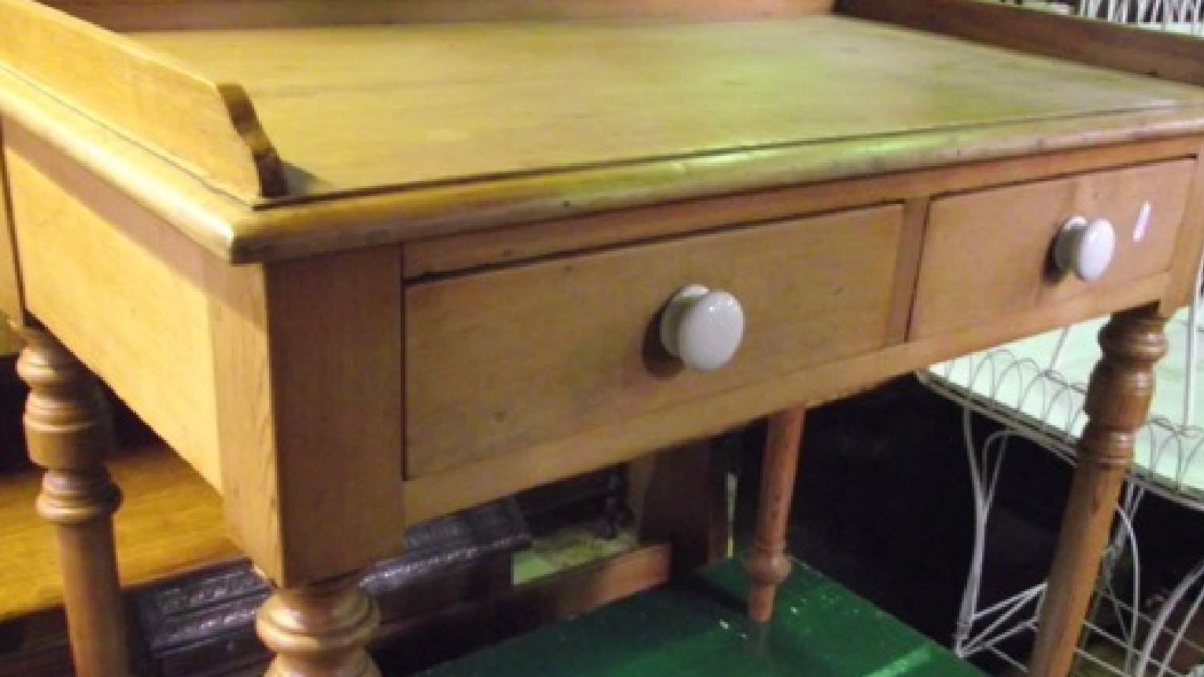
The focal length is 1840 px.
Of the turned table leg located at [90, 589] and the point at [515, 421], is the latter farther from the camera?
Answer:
No.
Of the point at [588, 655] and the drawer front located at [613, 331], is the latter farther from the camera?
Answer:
No.
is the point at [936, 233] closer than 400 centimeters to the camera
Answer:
Yes.
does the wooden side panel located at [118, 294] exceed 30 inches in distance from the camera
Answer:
Yes.
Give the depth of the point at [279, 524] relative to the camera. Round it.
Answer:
Close to 117 centimeters.
